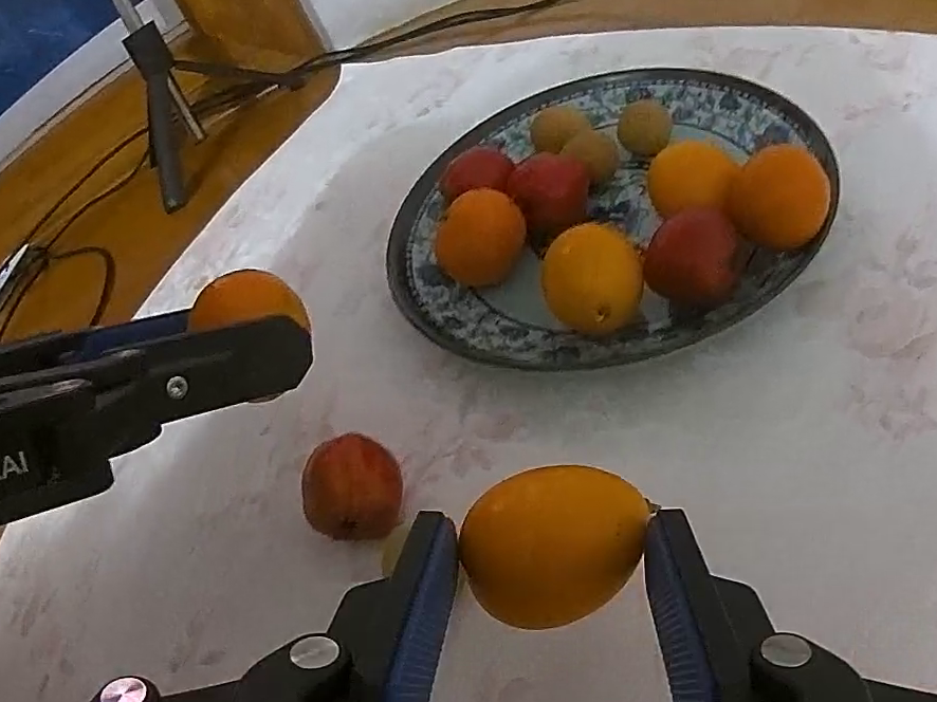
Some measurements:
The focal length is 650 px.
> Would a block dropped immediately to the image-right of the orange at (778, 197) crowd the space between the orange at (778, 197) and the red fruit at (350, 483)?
no
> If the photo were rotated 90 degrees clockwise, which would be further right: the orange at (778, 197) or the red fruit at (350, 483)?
the orange
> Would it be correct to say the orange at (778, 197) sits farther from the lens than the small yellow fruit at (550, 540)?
yes
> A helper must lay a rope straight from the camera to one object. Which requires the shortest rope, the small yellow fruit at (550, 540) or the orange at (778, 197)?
the small yellow fruit
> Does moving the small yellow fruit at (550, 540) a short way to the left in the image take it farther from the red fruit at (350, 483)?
no
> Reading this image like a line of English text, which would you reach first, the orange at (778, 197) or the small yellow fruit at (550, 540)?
the small yellow fruit
